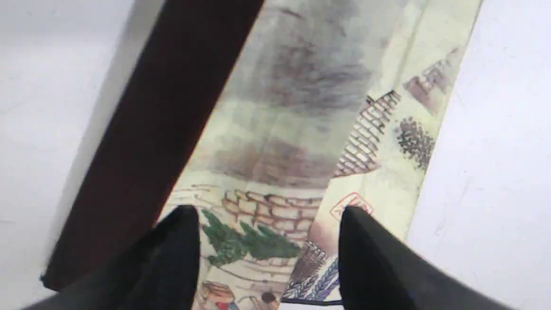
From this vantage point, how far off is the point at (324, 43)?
Roughly 10.6 centimetres from the viewpoint.

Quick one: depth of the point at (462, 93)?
Somewhere near 15.0 centimetres.

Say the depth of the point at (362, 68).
10.7 centimetres, roughly.

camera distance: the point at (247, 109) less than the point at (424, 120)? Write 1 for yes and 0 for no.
1

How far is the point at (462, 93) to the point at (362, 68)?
6.2 centimetres or so.

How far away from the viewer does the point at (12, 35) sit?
Somewhere near 10.7 centimetres.

